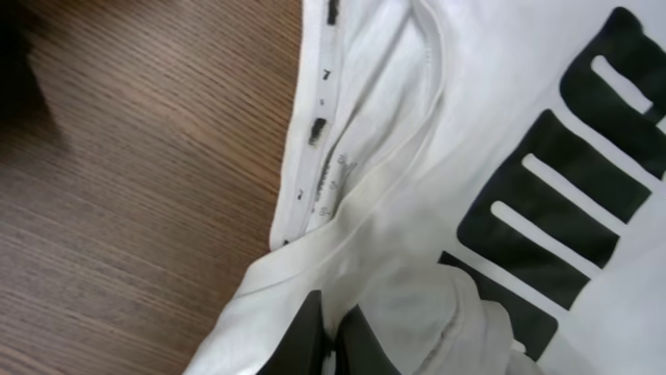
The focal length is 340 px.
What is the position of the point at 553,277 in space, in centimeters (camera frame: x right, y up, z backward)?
(12.4, -5.1, -19.0)

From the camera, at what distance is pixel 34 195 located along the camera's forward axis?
149mm

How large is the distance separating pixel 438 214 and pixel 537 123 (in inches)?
2.77

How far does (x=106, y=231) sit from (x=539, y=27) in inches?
9.16

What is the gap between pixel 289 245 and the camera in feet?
0.511

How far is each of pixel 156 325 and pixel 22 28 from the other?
0.468 ft

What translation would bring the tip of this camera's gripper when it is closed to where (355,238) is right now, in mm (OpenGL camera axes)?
(11, 10, -66)

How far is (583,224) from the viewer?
0.613 ft

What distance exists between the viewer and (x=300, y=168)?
154 mm

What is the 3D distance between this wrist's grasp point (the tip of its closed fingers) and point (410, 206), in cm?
8.7

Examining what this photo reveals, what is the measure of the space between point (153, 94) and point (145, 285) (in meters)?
0.089

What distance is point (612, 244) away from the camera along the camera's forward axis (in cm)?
19.1

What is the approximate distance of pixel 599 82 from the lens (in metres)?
0.176

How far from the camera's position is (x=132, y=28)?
14.8 centimetres

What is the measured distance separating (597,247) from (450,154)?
107 mm

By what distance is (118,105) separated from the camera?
150mm

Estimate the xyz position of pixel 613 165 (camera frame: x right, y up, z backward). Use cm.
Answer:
(15.4, 1.3, -18.4)

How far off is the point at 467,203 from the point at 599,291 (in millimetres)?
101

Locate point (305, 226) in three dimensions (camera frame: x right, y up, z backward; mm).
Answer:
(-13, -18, -156)

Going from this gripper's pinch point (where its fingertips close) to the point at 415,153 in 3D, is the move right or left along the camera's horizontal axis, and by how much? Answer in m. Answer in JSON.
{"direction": "right", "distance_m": 0.041}

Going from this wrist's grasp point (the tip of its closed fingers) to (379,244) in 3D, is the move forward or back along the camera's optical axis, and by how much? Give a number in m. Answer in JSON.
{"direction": "forward", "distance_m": 0.070}

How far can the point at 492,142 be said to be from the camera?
0.173 metres
